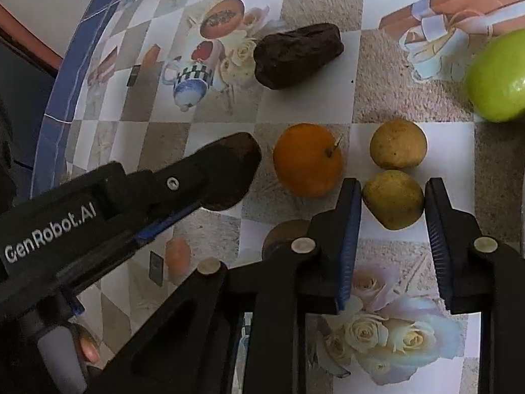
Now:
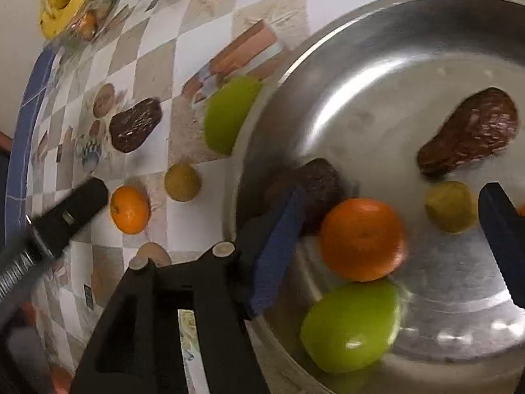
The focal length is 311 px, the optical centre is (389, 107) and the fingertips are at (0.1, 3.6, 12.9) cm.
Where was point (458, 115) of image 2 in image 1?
out of view
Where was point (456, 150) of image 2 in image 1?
out of view
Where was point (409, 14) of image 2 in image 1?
out of view
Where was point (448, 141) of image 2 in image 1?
out of view
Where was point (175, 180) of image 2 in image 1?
[410, 138]
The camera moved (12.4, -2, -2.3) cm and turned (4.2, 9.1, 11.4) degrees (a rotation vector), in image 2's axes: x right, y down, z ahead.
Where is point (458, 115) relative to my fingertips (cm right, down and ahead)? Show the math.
Same point in image 1: out of view, so can't triangulate
Depth ≈ 14.1 cm
Right of the camera = (x - centre x) · depth / focal length = (458 - 389) · 14.1 / 311 = 3.1 cm
Down from the camera = (y - centre y) · depth / focal length = (115 - 107) · 14.1 / 311 = 0.4 cm
Offset = (right, down, depth) - fingertips = (3.1, 0.4, 14.1) - (0.1, 3.6, 12.9) = (3.0, -3.2, 1.2) cm
Between the fingers? no
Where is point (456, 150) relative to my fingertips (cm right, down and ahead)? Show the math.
Same point in image 1: out of view, so can't triangulate
Depth ≈ 13.9 cm
Right of the camera = (x - centre x) · depth / focal length = (456 - 389) · 13.9 / 311 = 3.0 cm
Down from the camera = (y - centre y) · depth / focal length = (150 - 107) · 13.9 / 311 = 1.9 cm
Offset = (right, down, depth) - fingertips = (3.0, 1.9, 13.9) - (0.1, 3.6, 12.9) = (2.9, -1.7, 1.0) cm
Between the fingers? maybe
